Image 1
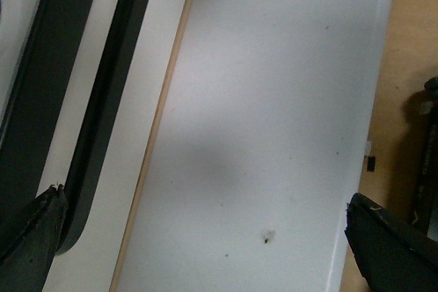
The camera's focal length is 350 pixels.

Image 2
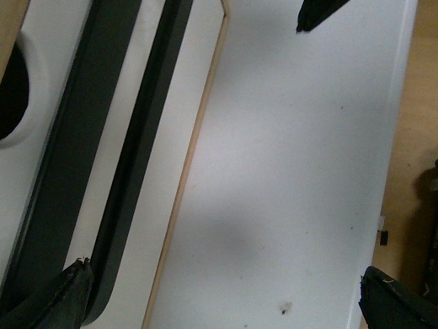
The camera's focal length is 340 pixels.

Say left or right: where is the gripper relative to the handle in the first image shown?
Right.
